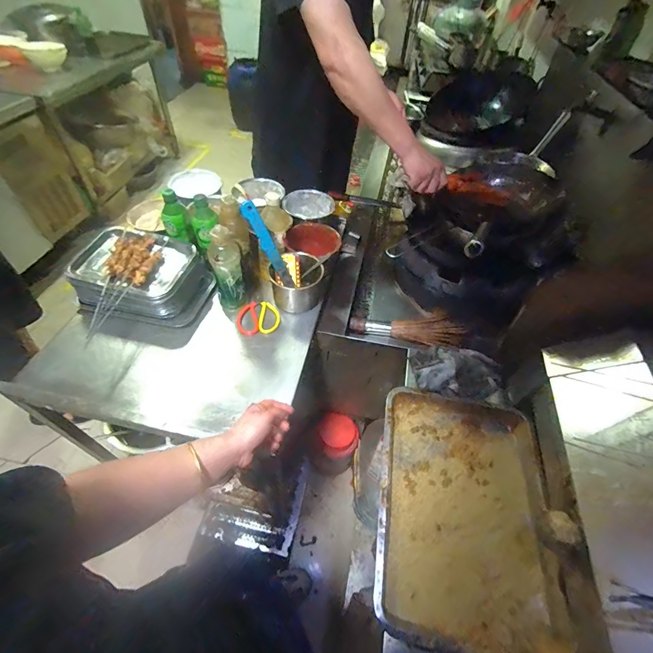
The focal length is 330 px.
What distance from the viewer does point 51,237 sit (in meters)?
1.857

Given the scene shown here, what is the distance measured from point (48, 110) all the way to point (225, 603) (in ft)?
7.429

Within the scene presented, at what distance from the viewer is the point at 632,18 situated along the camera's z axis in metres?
1.041

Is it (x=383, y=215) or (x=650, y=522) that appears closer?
(x=650, y=522)

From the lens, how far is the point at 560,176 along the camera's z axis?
1.169 meters

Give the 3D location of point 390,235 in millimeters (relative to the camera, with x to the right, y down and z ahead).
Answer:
(221, -315, 1140)

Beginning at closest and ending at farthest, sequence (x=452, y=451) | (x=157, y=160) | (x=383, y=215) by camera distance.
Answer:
(x=452, y=451) → (x=383, y=215) → (x=157, y=160)

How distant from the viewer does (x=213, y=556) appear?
1.102 metres

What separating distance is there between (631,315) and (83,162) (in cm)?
242.4

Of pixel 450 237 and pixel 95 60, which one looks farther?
pixel 95 60

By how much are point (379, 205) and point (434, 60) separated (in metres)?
1.274

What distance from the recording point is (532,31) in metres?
1.954

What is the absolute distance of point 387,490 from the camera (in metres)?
0.552

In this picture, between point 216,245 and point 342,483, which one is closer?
point 216,245

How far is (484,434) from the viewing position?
25.06 inches

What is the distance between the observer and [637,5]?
102.1 cm

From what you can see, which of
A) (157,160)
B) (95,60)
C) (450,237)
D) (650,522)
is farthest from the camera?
(157,160)

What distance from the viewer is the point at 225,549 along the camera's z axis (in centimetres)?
111.5

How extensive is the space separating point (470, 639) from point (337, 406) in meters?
0.661

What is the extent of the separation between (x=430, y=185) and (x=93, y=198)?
2.050 metres

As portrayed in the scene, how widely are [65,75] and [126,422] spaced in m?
2.079

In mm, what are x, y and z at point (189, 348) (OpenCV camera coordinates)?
(-313, 51, 756)

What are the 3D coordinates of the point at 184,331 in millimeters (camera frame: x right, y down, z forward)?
(-339, 11, 789)
